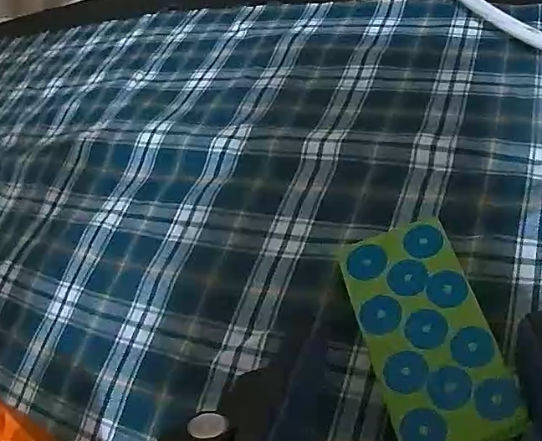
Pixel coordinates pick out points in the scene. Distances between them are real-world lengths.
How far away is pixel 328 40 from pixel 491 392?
0.559 ft

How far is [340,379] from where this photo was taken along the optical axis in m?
0.129

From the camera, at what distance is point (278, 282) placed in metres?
0.152

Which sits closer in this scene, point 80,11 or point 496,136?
point 496,136

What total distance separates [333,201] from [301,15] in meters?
0.123

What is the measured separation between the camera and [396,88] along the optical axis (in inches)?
7.39

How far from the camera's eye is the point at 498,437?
3.71 inches

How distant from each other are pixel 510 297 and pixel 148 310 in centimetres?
11.0

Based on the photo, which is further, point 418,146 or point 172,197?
point 172,197

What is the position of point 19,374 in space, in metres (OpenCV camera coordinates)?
(-0.094, 0.054, 0.165)

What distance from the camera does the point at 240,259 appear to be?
0.532ft

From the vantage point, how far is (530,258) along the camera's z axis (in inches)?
5.05

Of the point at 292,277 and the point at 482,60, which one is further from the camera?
the point at 482,60

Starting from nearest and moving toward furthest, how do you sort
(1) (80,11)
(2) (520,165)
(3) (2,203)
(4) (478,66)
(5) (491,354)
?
(5) (491,354) → (2) (520,165) → (4) (478,66) → (3) (2,203) → (1) (80,11)

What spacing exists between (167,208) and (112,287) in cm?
3.5

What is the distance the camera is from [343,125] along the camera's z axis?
0.184 meters

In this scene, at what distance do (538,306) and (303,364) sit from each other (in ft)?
0.216

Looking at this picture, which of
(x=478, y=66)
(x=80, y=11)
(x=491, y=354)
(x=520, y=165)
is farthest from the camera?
(x=80, y=11)

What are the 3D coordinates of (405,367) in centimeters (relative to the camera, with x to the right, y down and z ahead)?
(2.9, 3.3, 10.9)

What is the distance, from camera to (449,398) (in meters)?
0.101

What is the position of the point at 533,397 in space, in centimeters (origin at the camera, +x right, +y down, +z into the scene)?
(5.1, 3.7, 9.0)

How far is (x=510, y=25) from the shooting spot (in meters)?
0.177
